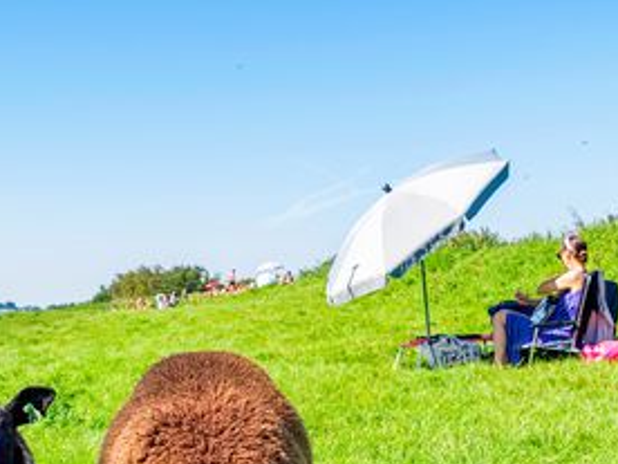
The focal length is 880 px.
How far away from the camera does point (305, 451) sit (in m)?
5.08

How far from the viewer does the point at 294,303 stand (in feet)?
88.7

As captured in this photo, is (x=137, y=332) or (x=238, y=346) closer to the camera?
(x=238, y=346)

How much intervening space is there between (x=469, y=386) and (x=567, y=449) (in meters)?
3.32

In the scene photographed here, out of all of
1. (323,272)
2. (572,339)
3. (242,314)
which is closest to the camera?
(572,339)

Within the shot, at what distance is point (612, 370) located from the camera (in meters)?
10.7

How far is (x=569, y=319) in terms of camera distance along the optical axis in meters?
12.6

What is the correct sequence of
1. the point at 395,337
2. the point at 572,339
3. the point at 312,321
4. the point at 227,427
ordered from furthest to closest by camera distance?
the point at 312,321 > the point at 395,337 > the point at 572,339 > the point at 227,427

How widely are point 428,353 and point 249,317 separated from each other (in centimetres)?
1206

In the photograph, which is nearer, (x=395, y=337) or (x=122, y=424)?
(x=122, y=424)

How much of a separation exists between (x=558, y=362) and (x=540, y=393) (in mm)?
2231

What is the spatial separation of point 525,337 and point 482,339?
100 cm

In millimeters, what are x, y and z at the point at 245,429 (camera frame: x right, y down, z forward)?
(-340, 1048, 4579)

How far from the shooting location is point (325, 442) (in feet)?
28.5

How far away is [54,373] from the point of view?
15879 millimetres

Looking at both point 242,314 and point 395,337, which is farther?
point 242,314

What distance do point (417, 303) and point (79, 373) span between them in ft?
30.1

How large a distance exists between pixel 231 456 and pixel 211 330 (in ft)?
59.1

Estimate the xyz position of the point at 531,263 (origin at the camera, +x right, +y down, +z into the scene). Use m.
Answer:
(5.38, 0.82, 21.84)

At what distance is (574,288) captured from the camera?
12.6m

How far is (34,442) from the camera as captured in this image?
34.4 ft

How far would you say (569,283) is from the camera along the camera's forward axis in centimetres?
1273

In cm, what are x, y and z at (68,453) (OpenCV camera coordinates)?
(-267, 246, 943)
